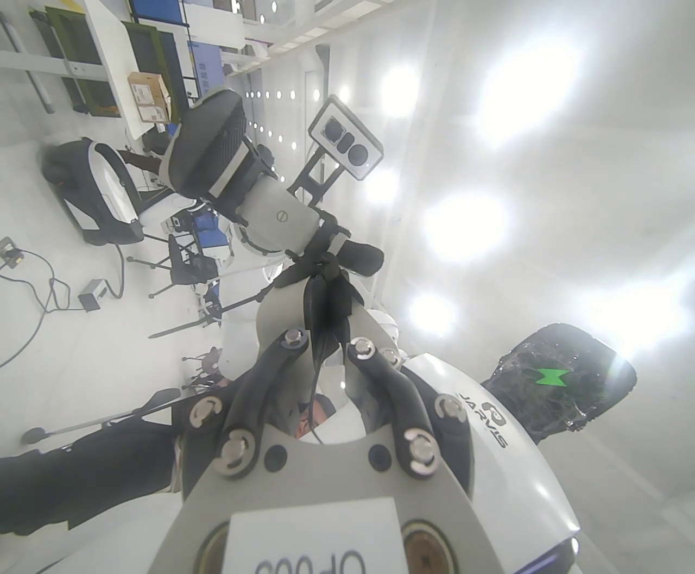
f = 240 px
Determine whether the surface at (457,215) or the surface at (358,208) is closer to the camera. The surface at (457,215)
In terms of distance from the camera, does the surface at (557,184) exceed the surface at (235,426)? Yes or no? Yes
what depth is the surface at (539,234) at 8.3 ft
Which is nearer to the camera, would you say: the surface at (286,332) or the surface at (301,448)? The surface at (301,448)
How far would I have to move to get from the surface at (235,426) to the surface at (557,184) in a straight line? 10.8 ft
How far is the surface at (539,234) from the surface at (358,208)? 11.0 ft
